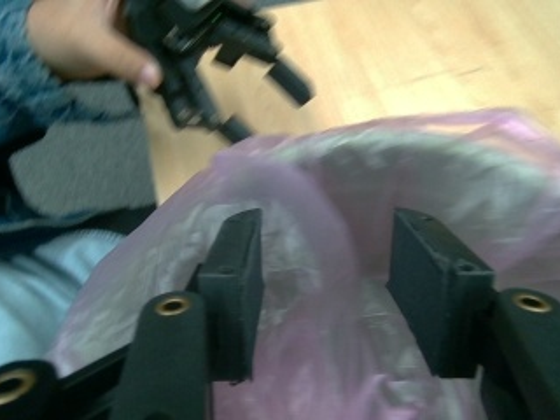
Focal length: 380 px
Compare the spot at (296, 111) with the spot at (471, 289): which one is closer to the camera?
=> spot at (471, 289)
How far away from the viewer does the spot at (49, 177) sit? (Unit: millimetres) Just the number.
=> 1164
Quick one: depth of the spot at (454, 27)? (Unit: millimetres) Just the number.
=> 453
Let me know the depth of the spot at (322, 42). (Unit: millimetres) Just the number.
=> 444
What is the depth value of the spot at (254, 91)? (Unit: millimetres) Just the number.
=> 416
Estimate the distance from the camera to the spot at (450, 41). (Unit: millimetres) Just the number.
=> 444
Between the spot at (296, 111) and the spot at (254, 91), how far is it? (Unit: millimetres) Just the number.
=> 52
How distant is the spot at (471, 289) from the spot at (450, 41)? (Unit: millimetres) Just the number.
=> 464
